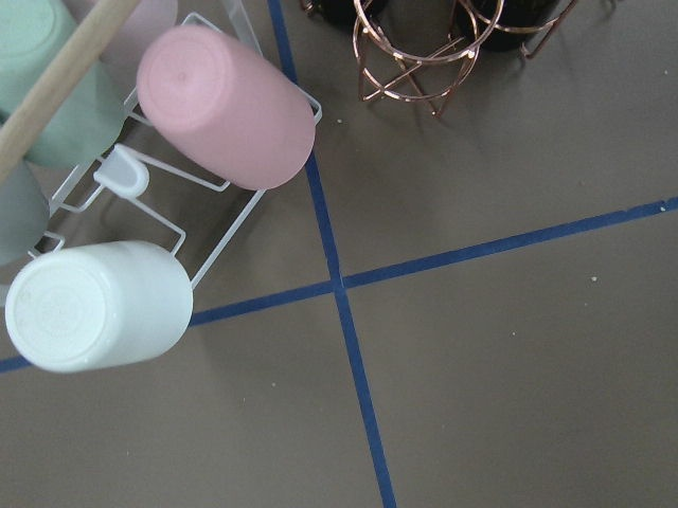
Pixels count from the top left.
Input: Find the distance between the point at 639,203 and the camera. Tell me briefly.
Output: About 15.3 inches.
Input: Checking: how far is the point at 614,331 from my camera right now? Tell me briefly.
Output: 15.1 inches or so.
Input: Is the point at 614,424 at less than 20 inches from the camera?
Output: yes
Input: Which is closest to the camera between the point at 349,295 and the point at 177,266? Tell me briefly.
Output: The point at 177,266, by the look of it.
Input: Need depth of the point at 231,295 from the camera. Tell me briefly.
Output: Roughly 15.3 inches from the viewpoint.
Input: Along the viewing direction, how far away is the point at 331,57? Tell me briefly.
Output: Estimated at 15.6 inches.
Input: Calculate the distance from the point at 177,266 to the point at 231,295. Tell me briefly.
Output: Around 3.5 inches.
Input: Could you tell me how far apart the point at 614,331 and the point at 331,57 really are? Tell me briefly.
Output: About 12.3 inches.
